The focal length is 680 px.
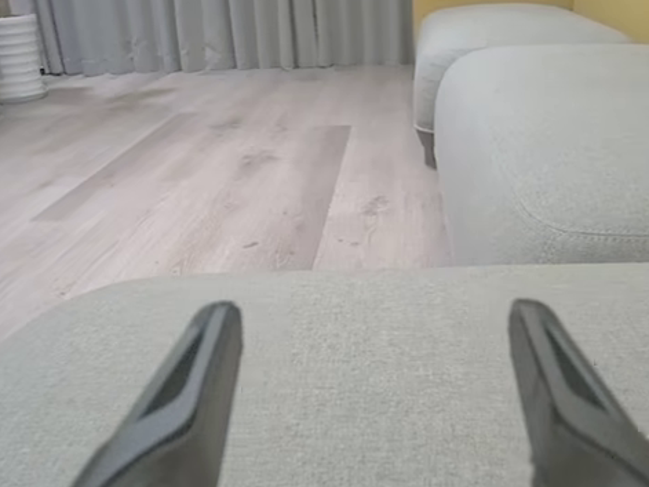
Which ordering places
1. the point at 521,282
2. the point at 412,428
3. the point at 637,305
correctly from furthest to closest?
1. the point at 521,282
2. the point at 637,305
3. the point at 412,428

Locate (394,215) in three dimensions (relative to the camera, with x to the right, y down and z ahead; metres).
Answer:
(0.163, -0.063, 1.552)

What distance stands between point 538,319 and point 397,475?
175mm

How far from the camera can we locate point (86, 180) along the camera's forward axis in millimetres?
1964

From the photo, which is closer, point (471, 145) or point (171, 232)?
point (471, 145)

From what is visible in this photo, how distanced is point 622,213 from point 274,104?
2325mm

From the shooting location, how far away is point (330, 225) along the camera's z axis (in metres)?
1.526

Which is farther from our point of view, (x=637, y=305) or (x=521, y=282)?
(x=521, y=282)

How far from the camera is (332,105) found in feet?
9.013

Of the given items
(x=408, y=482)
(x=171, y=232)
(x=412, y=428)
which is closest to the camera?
(x=408, y=482)

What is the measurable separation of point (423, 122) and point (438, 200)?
0.303 meters

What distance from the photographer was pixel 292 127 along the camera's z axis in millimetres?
2416

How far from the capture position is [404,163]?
192.7cm

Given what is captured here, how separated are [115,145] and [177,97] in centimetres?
83.1

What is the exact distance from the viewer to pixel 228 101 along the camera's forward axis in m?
2.902

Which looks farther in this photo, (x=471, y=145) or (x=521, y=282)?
(x=471, y=145)

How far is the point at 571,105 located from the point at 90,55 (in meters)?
3.378

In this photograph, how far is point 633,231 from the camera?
0.574 meters

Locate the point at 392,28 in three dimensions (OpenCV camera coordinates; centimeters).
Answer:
(36.0, -113.2, 358.5)

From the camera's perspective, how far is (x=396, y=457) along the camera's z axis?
0.868 ft

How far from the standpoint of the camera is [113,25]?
369.7 cm

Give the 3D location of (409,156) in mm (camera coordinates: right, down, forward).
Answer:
(256, -257, 2005)

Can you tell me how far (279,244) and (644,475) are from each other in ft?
4.509
